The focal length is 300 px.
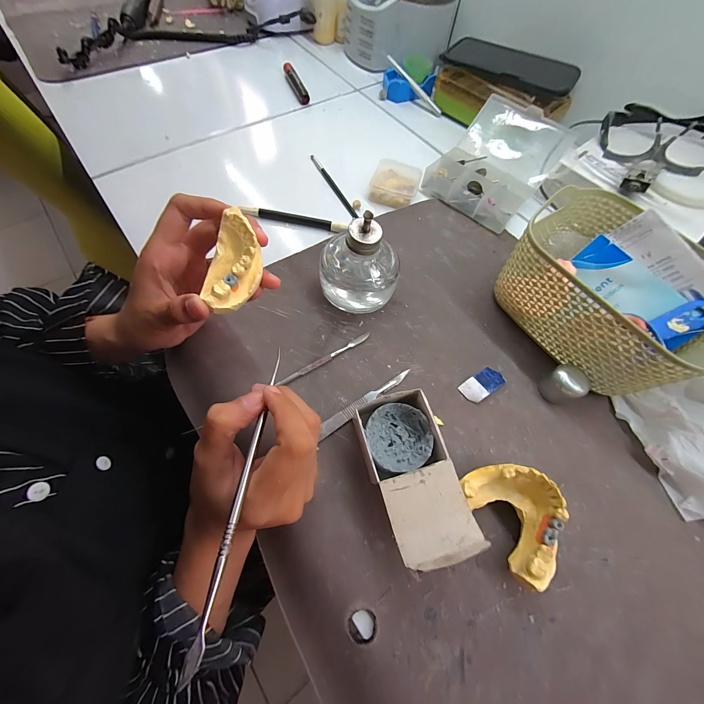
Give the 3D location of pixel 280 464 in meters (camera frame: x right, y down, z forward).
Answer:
(-0.035, 0.054, 0.143)

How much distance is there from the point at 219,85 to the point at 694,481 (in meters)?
0.820

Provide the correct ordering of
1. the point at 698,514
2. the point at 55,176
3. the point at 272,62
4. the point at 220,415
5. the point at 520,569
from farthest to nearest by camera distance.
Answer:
1. the point at 272,62
2. the point at 55,176
3. the point at 698,514
4. the point at 520,569
5. the point at 220,415

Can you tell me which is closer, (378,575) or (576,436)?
(378,575)

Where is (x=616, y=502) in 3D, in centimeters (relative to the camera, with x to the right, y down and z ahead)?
(20.6, 11.7, 23.2)

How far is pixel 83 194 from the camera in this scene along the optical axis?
1.546 feet

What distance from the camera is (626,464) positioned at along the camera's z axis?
0.245 meters

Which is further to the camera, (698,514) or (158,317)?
(698,514)

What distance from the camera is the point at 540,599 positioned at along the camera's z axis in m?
0.205

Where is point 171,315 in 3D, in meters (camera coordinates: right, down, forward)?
(-0.117, -0.024, 0.192)

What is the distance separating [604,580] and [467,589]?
0.099m

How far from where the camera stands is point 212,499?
0.168 m

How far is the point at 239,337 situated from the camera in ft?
0.898

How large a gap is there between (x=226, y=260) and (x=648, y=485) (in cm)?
36.4

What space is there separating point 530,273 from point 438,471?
7.01 inches

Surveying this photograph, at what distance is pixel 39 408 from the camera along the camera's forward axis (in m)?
0.223

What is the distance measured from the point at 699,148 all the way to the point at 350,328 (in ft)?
1.342

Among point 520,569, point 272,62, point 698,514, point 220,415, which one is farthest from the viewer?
point 272,62

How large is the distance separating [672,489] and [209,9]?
0.925 m

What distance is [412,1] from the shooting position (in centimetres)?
41.1

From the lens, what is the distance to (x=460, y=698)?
7.15 inches

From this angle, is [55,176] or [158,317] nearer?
[158,317]

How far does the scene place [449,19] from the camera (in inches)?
16.68
